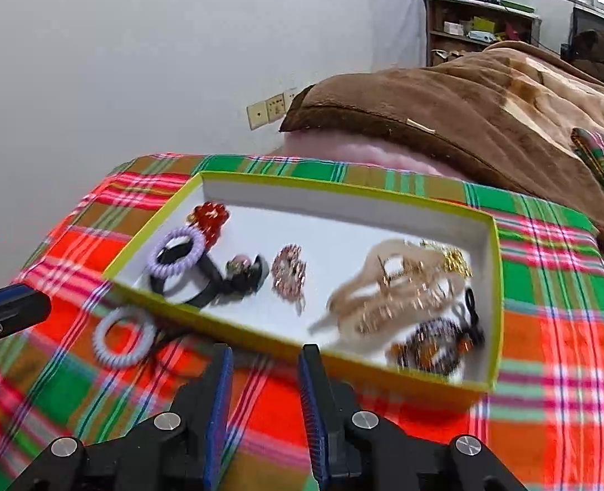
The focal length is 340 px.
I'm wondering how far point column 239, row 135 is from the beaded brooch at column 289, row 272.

I get 100.0 cm.

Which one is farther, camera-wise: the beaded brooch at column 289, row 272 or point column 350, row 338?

I'd go with the beaded brooch at column 289, row 272.

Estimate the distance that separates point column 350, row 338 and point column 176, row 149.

It comes to 95.0 cm.

